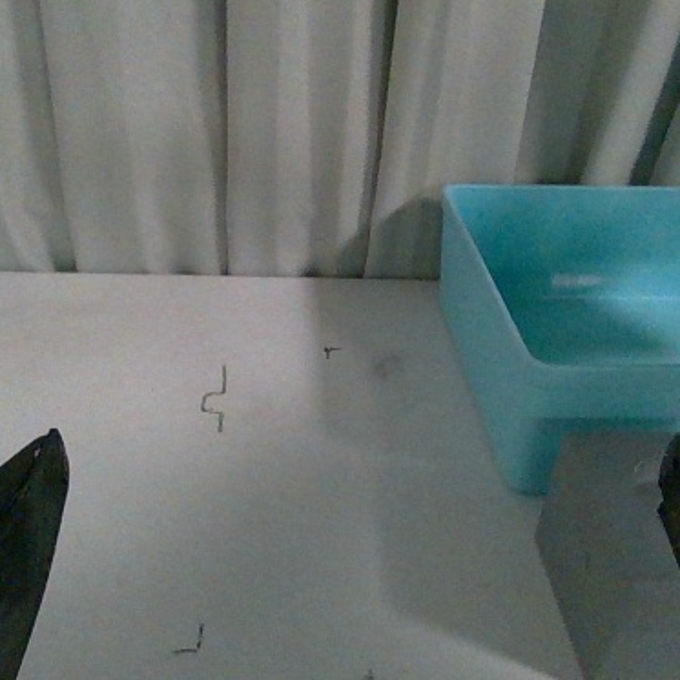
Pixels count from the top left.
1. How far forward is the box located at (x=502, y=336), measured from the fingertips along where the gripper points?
27.9 cm ahead.
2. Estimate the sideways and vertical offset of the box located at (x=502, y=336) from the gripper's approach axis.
Go 12.1 cm right and 16.8 cm down.
